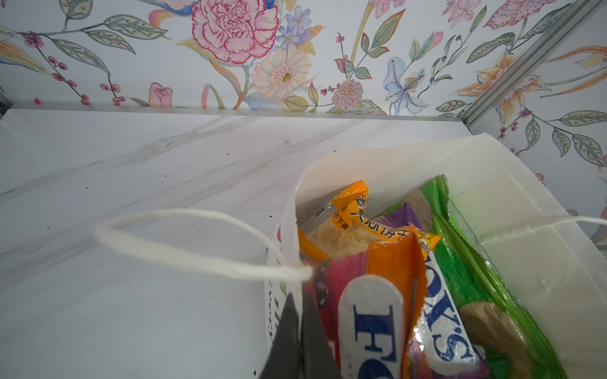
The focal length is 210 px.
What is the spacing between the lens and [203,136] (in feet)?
1.46

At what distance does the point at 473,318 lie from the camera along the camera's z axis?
6.82 inches

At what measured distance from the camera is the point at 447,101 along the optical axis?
68.2cm

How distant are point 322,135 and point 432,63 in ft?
1.15

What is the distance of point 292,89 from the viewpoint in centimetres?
52.9

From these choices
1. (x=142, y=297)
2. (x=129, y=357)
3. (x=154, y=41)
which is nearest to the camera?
(x=129, y=357)

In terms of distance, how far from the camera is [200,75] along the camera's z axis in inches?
17.92

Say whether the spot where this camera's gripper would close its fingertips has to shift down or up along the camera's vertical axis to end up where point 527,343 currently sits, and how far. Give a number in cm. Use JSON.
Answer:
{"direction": "down", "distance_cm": 5.5}

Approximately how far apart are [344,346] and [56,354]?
0.34 meters

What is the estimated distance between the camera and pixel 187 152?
418mm

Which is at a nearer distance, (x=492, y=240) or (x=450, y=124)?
(x=492, y=240)

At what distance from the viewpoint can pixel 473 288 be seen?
0.17 metres

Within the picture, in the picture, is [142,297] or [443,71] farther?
[443,71]

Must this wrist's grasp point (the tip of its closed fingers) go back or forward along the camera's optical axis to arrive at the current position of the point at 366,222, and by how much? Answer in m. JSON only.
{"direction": "forward", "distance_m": 0.070}

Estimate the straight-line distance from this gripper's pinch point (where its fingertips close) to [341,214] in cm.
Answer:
8.7

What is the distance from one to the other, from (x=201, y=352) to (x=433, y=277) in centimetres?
28.5

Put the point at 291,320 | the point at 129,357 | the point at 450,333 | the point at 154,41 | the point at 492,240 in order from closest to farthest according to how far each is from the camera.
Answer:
the point at 291,320, the point at 450,333, the point at 492,240, the point at 129,357, the point at 154,41

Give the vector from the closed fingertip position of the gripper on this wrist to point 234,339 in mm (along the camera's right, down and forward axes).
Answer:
(-87, 143, 189)

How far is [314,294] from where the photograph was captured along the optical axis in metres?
0.13

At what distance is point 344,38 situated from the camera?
18.35 inches

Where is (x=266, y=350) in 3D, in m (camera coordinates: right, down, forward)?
(-0.046, 0.208, 0.285)

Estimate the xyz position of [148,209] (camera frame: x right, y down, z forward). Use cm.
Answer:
(-24.9, 3.8, 34.7)

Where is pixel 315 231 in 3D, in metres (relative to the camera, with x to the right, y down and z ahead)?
(0.012, 0.035, 0.172)

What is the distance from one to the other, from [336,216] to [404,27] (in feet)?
1.67

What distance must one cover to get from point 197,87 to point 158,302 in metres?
0.40

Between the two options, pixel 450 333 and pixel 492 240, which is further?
pixel 492 240

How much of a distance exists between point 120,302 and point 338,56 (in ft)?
1.89
